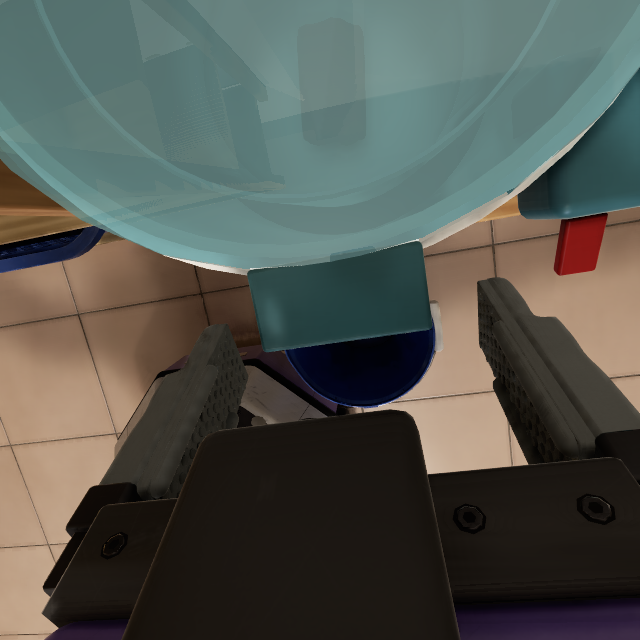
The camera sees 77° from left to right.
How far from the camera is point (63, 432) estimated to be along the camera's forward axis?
1104 mm

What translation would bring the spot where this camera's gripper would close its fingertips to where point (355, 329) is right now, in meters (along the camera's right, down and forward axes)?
(0.001, -0.001, 0.003)

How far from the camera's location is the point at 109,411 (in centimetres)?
107.2

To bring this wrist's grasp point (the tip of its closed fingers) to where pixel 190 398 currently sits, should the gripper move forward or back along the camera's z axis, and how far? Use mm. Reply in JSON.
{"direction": "back", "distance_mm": 36}

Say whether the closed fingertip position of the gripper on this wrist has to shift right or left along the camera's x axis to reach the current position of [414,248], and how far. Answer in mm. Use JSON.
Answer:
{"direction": "right", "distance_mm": 23}

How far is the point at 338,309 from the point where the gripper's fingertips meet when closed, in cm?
1.1

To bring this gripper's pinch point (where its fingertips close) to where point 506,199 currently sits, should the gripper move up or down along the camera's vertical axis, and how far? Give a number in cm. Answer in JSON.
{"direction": "up", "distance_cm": 5.5}

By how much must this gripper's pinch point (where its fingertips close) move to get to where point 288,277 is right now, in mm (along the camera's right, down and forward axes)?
(-25, -22, 2)

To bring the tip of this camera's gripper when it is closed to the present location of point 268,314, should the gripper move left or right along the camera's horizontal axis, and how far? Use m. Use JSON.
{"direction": "left", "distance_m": 0.034}

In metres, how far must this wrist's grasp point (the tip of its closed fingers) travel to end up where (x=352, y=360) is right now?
0.722

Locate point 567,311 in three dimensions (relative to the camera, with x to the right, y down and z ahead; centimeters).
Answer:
(53.4, -1.8, 86.9)

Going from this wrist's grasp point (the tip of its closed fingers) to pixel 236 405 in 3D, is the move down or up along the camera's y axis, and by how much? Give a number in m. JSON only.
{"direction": "down", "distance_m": 0.027}

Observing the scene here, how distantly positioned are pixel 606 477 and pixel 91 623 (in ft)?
0.271

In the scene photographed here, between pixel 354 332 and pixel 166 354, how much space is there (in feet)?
3.087

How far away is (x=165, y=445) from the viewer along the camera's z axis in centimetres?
10.6

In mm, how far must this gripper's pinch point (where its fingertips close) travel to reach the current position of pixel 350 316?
7

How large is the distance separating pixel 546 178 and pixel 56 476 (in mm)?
1379

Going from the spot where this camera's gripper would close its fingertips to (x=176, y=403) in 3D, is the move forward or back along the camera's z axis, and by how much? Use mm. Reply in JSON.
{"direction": "back", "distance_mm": 38}

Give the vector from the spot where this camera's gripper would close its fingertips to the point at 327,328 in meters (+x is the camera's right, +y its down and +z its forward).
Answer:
(-0.010, -0.002, 0.004)

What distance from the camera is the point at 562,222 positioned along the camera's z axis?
0.690 feet
